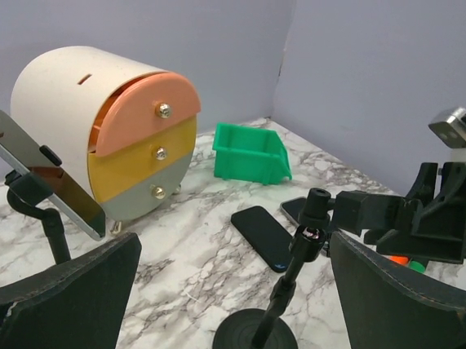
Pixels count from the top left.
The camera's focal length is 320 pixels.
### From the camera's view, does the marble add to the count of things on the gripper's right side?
No.

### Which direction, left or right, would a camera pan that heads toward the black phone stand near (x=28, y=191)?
Left.

